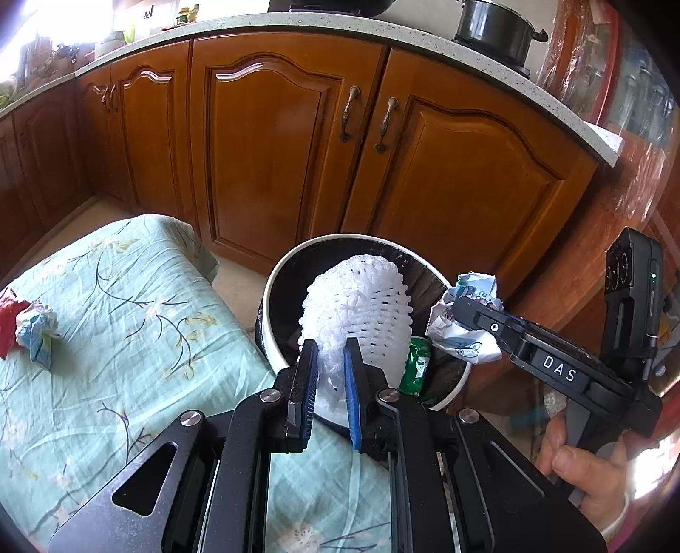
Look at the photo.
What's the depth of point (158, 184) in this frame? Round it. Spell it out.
Twenty-eight inches
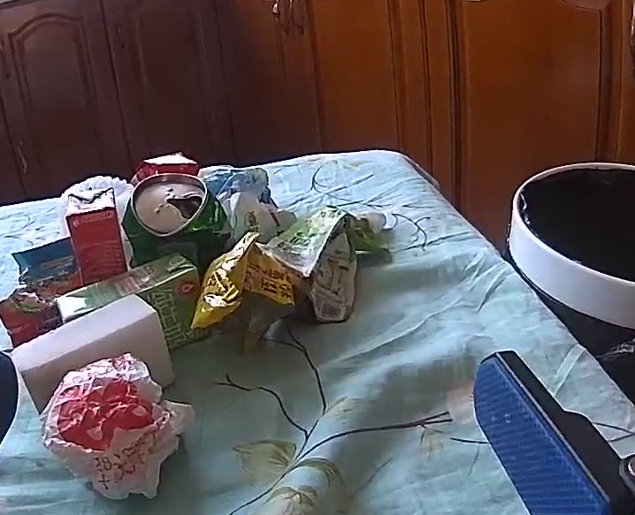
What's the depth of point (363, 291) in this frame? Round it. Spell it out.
Fourteen inches
